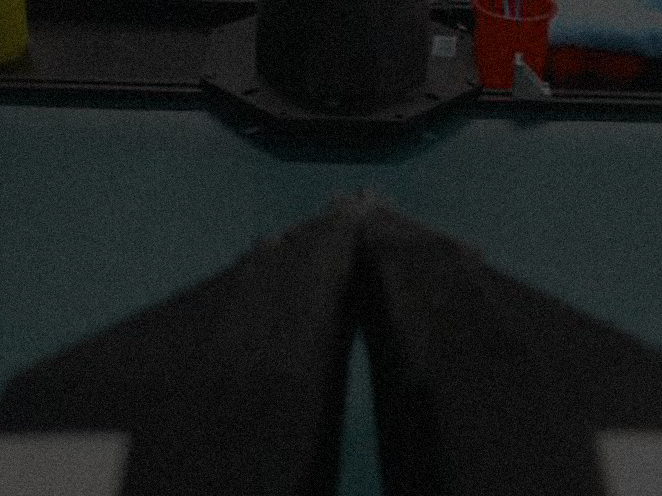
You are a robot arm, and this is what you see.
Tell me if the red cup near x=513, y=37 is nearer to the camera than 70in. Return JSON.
{"estimate": true}
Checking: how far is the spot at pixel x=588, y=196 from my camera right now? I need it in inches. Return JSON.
{"estimate_in": 30.6}
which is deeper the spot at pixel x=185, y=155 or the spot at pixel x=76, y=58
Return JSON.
{"estimate": "spot at pixel x=76, y=58"}
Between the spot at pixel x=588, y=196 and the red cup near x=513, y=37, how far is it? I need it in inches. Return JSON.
{"estimate_in": 8.3}
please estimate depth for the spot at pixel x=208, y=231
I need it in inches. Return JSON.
{"estimate_in": 28.6}
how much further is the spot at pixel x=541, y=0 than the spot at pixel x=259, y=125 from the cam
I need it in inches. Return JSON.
{"estimate_in": 5.5}
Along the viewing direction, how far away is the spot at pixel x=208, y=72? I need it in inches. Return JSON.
{"estimate_in": 35.0}
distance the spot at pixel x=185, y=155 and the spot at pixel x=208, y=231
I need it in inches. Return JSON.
{"estimate_in": 4.2}
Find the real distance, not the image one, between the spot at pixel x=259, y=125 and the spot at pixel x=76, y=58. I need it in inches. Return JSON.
{"estimate_in": 8.0}
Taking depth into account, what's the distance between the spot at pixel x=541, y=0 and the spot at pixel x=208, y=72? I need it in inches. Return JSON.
{"estimate_in": 12.4}
